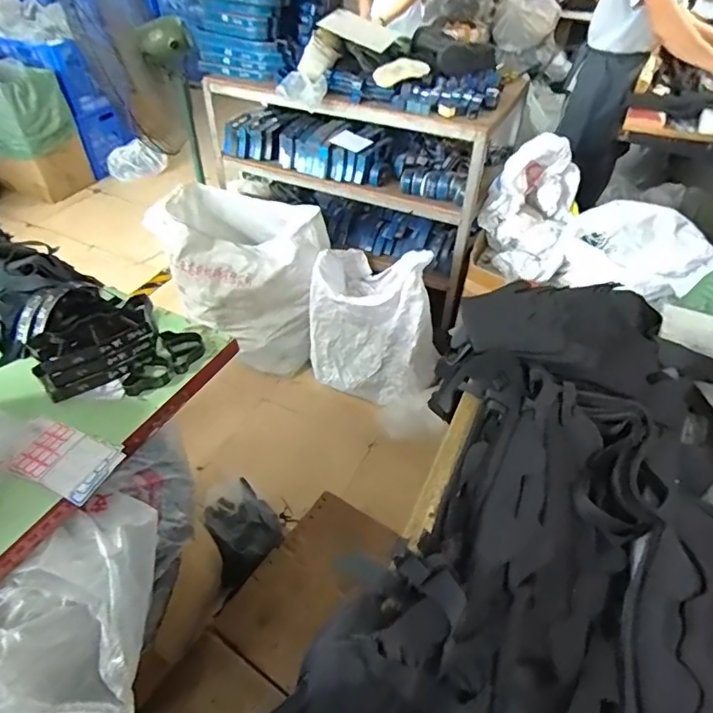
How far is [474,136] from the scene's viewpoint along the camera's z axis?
5.211 ft

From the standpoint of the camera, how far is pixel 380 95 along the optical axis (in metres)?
1.664

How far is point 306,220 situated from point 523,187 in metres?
0.770

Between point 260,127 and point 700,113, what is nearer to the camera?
point 700,113

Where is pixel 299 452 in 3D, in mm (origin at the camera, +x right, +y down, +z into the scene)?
(-214, 362, 1910)

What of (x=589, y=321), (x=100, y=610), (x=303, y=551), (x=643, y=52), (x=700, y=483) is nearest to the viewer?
(x=700, y=483)

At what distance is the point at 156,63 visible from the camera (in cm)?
208.3

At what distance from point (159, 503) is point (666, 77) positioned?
216.7 cm

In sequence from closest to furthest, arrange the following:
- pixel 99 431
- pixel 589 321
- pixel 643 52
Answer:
pixel 589 321, pixel 99 431, pixel 643 52

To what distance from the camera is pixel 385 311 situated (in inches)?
73.34

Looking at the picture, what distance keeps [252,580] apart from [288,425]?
0.653m

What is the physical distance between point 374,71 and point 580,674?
67.56 inches

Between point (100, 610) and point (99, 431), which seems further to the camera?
point (99, 431)

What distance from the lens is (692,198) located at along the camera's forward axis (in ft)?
7.750

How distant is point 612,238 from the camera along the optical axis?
1507 millimetres

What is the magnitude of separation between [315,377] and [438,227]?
0.774m

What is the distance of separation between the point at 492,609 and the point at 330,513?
3.767 ft

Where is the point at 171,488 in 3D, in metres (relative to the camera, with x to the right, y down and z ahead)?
(-0.402, 0.286, 1.098)

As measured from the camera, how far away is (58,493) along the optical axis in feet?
2.988

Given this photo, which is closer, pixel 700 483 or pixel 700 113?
pixel 700 483

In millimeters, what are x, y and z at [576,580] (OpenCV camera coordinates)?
(237, 240, 543)

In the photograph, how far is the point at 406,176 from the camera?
71.06 inches

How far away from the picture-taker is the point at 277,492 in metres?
1.767
